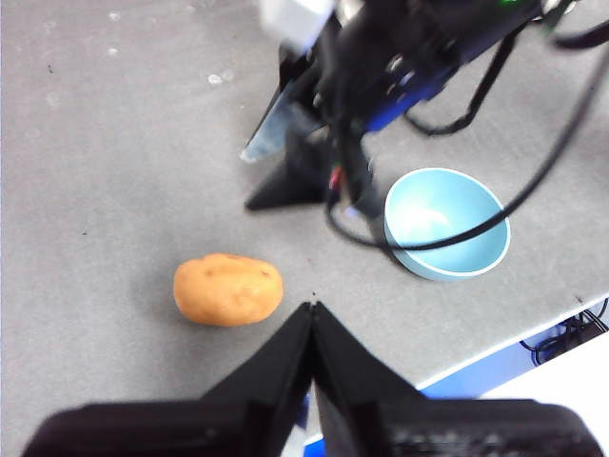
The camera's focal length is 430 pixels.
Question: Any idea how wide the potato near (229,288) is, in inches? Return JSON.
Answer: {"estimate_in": 2.4}

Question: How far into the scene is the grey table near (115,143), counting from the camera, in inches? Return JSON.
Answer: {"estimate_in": 18.9}

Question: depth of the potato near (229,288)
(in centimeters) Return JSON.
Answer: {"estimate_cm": 35.0}

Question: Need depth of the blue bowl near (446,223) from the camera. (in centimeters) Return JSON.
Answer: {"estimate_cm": 46.1}

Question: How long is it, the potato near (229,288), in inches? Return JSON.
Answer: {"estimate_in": 3.6}

